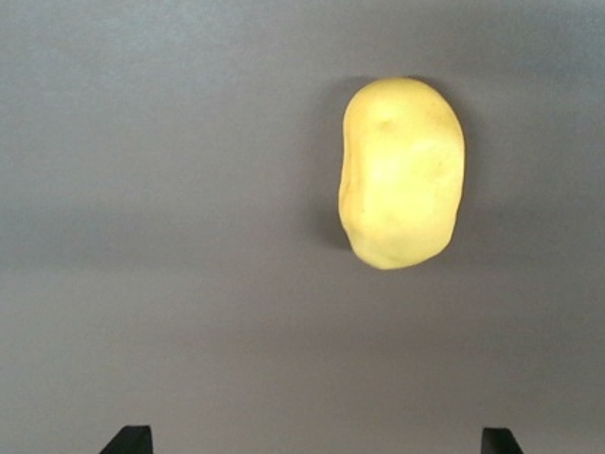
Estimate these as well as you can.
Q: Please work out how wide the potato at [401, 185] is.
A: approx. 2.2 in
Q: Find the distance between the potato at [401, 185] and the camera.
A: approx. 9.7 in
